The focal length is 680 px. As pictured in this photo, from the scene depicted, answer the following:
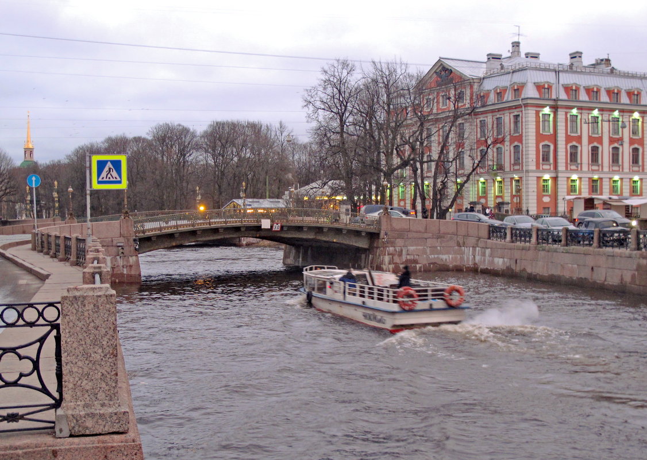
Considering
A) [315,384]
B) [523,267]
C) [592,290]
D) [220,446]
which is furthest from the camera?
[523,267]

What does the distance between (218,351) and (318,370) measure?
337cm

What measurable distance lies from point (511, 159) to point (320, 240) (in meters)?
24.2

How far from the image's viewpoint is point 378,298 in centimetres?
2159

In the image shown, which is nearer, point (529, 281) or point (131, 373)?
point (131, 373)

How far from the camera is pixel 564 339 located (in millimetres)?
18000

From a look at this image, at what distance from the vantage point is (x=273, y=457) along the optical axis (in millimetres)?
10086

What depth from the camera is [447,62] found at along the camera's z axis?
59062 mm

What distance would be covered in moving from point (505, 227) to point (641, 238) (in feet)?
28.1

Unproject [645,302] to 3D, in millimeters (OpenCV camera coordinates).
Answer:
(11463, 2597, 24203)

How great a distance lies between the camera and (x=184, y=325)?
2141 cm

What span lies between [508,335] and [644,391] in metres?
5.36

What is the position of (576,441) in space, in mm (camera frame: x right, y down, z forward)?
(4004, 3361, 10781)

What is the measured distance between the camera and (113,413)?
5461 mm

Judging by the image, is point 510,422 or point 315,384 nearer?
point 510,422

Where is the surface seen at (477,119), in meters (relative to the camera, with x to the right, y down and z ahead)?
(13.36, -9.59, 59.12)

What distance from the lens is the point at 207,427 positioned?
11.4m

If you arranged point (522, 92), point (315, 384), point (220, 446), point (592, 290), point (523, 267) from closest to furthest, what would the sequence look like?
point (220, 446)
point (315, 384)
point (592, 290)
point (523, 267)
point (522, 92)

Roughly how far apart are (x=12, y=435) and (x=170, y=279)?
30003mm

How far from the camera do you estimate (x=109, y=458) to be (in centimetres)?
534

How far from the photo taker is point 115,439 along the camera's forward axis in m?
5.40

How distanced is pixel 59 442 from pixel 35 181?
27.8m

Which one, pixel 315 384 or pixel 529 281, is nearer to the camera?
pixel 315 384
